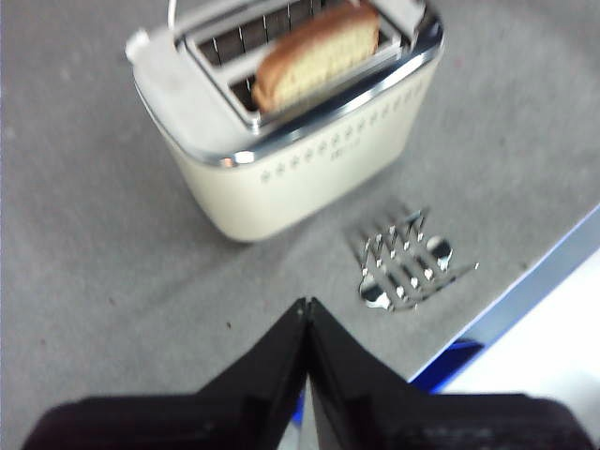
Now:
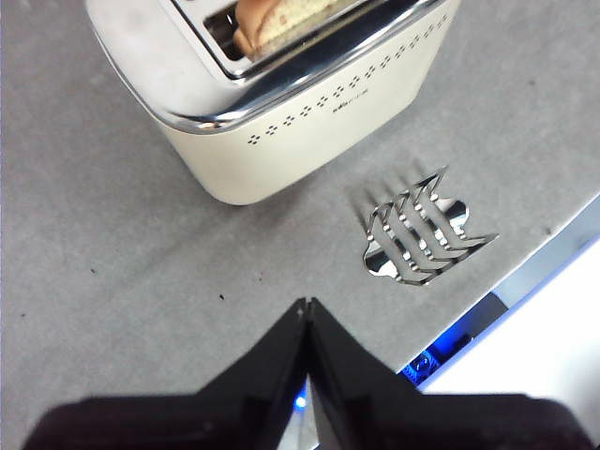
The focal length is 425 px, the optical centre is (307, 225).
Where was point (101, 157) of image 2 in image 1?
[125, 201]
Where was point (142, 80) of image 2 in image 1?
[178, 127]
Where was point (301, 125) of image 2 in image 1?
[304, 168]
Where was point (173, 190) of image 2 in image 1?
[188, 230]
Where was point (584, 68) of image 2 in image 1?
[547, 129]
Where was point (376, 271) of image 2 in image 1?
[371, 301]
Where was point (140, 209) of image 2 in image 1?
[157, 246]
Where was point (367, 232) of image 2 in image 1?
[361, 267]
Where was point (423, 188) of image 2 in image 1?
[410, 227]
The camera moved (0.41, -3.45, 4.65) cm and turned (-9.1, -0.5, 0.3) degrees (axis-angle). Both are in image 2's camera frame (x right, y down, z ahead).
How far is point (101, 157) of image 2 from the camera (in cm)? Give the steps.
In image 1: (125, 201)
Lens distortion: small
Corrected for the turn = (125, 201) rotated by (9.1, 0.5, -0.3) degrees = (125, 133)
Shift in x = 125 - 101 = 24 px
Pixels from centre = 125 - 307 = -182 px
Depth = (focal length * move right - pixels from centre * move ahead) / shift = (425 * 0.41 - (-182) * 4.65) / 24 = (174.25 - (-846.3)) / 24 = 1020.55 / 24 = 42.5 cm
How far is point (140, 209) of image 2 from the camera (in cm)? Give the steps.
In image 1: (157, 246)
Lens distortion: small
Corrected for the turn = (157, 246) rotated by (9.1, 0.5, -0.3) degrees = (160, 179)
Shift in y = 179 - 209 = -30 px
Pixels from centre = 179 - 225 = -46 px
Depth = (focal length * move down - pixels from centre * move ahead) / shift = (425 * (-3.45) - (-46) * 4.65) / (-30) = (-1466.25 - (-213.9)) / (-30) = -1252.35 / (-30) = 41.7 cm
